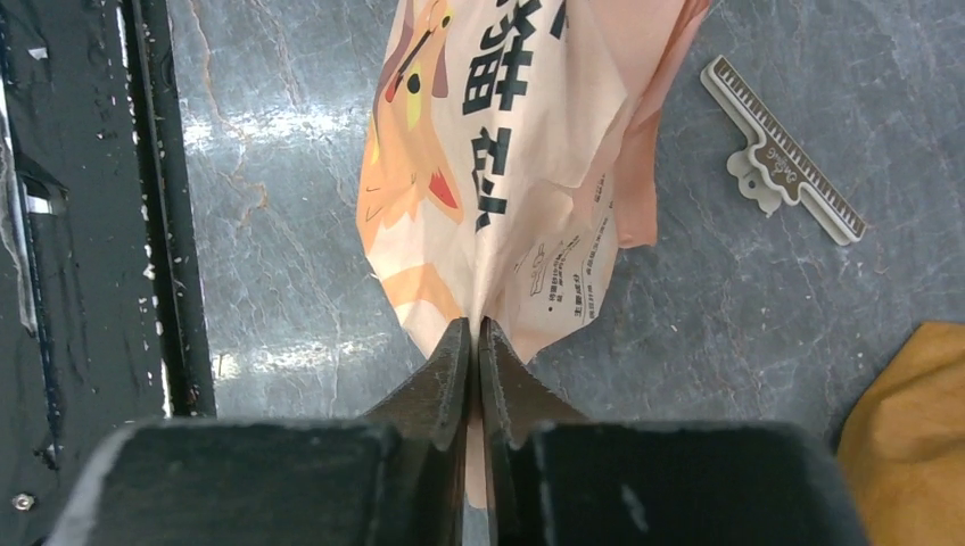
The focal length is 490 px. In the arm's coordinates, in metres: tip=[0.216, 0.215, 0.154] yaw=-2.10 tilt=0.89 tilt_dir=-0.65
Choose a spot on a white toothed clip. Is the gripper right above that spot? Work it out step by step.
White toothed clip: at (785, 171)
Spot straight below the gripper: (443, 302)
Offset right in the picture: about 0.210 m
Offset up in the picture: about 0.077 m
Picture right, in the arm's axes = (cos(yaw), sin(yaw)) = (cos(-2.10), sin(-2.10)) = (-0.505, -0.863)
Picture up, in the arm's axes = (-sin(yaw), cos(yaw)) = (0.863, -0.505)
Move = offset right * picture right + offset up * picture up = 0.210 * (-0.505, -0.863) + 0.077 * (0.863, -0.505) = (-0.040, -0.220) m
New position = tip + move = (0.216, 0.215) + (-0.040, -0.220) = (0.176, -0.005) m
Length of the move = sqrt((-0.040)^2 + (-0.220)^2) = 0.224 m
Lined up (within 0.02 m)? 0.224 >= 0.02, so no
